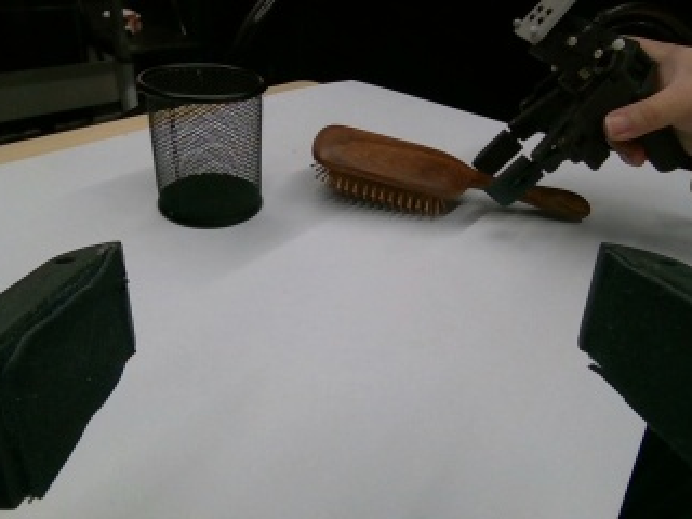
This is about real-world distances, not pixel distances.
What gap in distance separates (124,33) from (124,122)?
142.0 cm

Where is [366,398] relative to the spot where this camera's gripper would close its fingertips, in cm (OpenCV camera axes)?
(0.5, 6.8, 12.5)

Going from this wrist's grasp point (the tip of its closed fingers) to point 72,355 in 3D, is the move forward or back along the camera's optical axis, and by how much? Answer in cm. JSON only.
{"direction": "back", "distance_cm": 4.0}

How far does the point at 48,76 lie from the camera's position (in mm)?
1555

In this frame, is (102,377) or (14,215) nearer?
(102,377)

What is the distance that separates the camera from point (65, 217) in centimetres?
34.3

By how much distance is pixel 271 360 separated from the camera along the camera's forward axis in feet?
0.823

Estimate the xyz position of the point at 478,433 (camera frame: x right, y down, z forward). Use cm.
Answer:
(6.4, 8.4, 22.7)

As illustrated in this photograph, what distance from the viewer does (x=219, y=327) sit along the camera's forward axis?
0.267 m

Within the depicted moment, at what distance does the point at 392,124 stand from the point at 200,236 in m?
0.336

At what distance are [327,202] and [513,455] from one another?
24.9cm

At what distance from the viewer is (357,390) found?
24.1 centimetres

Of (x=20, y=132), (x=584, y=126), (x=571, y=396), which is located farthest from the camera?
(x=20, y=132)

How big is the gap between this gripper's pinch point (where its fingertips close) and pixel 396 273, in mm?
219

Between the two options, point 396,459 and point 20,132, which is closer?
point 396,459

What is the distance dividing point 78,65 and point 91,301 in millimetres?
1939

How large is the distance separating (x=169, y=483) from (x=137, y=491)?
0.041 feet

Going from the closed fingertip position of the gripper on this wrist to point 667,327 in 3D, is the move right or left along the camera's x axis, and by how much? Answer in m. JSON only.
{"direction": "right", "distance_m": 0.046}

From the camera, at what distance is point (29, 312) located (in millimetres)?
64

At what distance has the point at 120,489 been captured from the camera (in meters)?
0.185

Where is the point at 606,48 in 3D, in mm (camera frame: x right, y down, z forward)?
(180, -146, 331)

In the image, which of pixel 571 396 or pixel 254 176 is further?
pixel 254 176

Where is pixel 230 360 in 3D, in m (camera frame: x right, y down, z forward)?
(-0.062, 0.054, 0.248)

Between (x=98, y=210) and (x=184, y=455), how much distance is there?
232 millimetres

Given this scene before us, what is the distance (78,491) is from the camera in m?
0.183

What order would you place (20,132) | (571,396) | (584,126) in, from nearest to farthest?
1. (571,396)
2. (584,126)
3. (20,132)

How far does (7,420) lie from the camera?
0.058 meters
